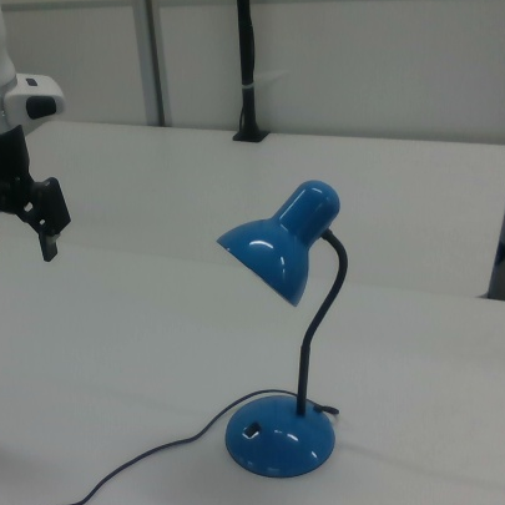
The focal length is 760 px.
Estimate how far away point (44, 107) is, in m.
0.796
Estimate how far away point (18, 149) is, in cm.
81.7
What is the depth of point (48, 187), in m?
0.829
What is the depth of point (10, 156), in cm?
81.2
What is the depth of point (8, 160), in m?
0.812
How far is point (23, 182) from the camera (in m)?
0.836
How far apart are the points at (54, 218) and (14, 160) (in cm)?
7.7
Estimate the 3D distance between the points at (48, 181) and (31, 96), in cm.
9.6
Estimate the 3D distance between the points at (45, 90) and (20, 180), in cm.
10.3
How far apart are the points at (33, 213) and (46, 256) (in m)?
0.055
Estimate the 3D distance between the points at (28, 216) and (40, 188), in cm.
4.4
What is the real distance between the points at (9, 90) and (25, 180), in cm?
10.5
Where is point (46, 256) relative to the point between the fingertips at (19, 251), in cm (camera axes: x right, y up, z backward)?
3.8, -0.8, 3.3
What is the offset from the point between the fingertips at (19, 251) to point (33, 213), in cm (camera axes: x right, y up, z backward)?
2.5, 3.9, 6.0
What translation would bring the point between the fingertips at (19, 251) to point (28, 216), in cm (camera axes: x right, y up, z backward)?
2.1, 3.6, 6.6
